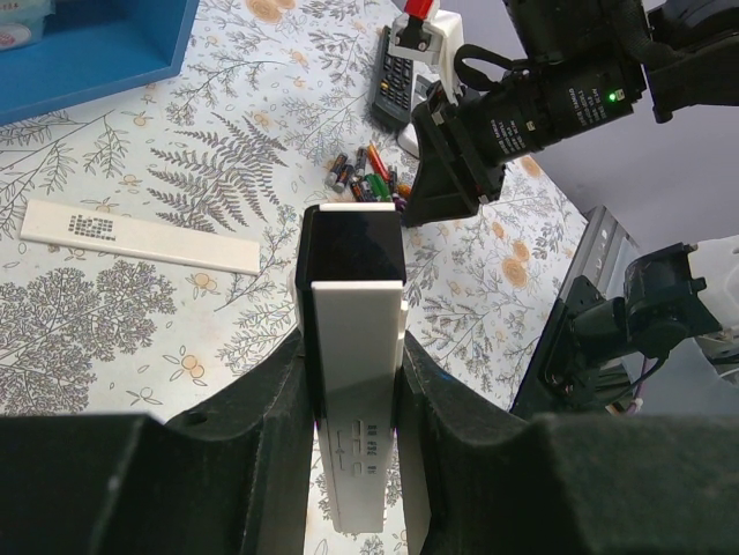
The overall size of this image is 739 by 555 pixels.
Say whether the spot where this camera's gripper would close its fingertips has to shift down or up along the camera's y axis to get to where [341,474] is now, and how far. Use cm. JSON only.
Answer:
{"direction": "down", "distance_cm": 4.3}

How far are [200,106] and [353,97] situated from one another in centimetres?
18.4

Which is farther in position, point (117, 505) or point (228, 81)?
point (228, 81)

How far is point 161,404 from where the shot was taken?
0.898 ft

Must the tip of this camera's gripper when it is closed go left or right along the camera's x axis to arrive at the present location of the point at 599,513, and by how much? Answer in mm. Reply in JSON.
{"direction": "right", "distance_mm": 17}

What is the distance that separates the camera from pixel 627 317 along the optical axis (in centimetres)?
44.6

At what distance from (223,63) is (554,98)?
29.7 centimetres

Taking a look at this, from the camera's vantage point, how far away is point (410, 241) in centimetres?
45.3

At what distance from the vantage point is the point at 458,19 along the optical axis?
12.95 inches

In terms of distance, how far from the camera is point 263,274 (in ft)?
1.147

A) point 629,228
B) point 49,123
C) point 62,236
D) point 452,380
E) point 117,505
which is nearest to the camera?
point 117,505

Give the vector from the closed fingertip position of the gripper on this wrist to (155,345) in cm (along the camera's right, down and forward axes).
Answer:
(-12.9, 2.2, 13.7)

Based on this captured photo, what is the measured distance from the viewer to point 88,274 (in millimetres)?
283

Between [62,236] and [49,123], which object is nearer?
[62,236]

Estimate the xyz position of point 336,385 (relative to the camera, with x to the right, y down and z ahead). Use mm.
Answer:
(-6, 25, 111)

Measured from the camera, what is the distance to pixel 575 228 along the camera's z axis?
650 millimetres

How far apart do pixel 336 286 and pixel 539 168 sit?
663 millimetres

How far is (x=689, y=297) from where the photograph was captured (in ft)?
1.302

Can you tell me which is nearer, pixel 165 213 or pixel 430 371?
pixel 430 371

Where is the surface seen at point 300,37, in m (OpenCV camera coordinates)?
(-0.067, -0.272, 0.502)

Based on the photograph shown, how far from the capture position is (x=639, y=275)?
0.451 m

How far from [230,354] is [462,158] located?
0.231 meters

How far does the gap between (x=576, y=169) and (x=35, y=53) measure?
684 mm

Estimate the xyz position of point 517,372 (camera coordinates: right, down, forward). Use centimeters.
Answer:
(15.8, 9.1, 45.4)

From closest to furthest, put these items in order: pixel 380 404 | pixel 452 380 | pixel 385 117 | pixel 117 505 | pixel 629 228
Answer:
pixel 117 505, pixel 452 380, pixel 380 404, pixel 385 117, pixel 629 228

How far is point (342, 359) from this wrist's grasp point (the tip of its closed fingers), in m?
0.045

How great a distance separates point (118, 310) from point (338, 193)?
222mm
